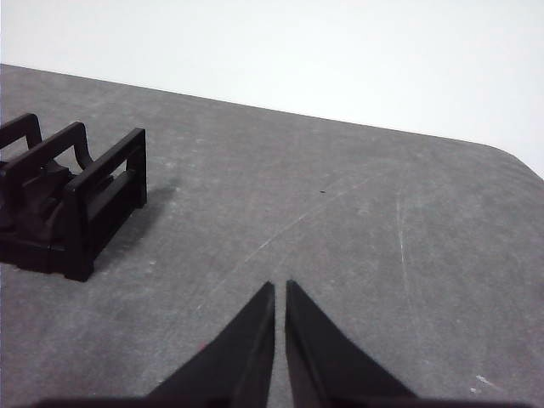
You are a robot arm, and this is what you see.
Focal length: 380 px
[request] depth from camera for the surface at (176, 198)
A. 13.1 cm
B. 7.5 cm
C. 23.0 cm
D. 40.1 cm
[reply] D
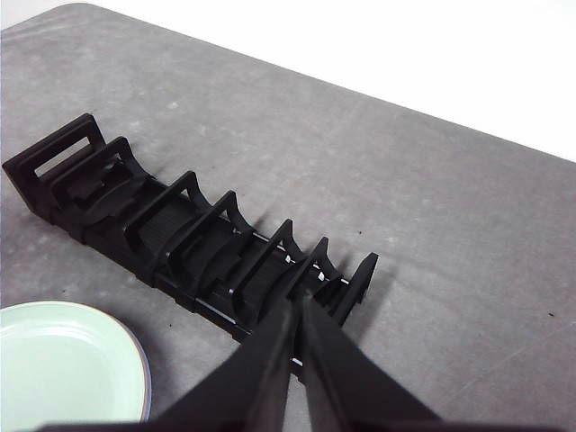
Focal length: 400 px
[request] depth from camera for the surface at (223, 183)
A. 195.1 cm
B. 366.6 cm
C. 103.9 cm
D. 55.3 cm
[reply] D
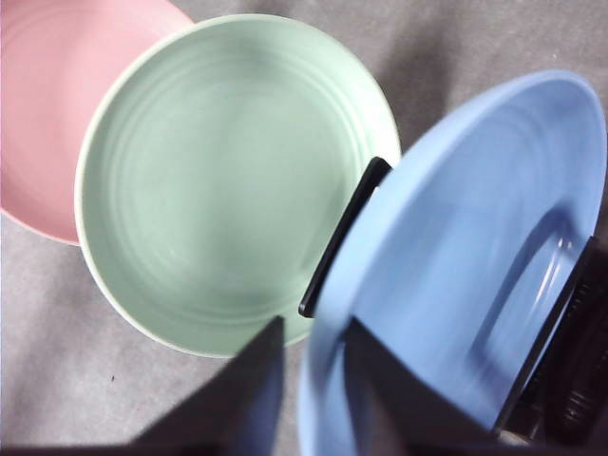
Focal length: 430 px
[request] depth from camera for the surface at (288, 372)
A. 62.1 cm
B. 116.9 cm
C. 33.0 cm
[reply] C
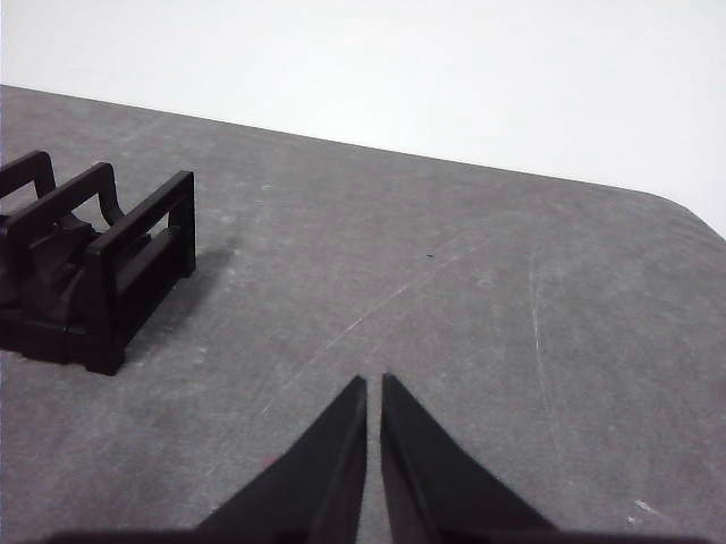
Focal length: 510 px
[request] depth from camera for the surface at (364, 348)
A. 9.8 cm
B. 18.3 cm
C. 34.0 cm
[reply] C
